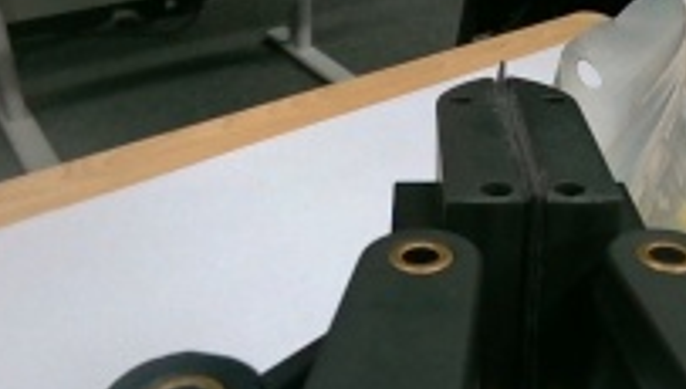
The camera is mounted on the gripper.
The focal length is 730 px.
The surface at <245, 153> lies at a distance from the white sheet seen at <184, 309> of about 0.151 m.
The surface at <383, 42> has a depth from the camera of 2.258 m.
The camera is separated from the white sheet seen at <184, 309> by 0.400 m.
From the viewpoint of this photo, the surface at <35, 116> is 1.837 m away.
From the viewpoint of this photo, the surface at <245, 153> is 0.521 m away.
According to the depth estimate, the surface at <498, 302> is 0.089 m from the camera.
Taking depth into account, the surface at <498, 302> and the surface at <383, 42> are 2.226 m apart.
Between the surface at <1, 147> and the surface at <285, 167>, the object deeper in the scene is the surface at <1, 147>.
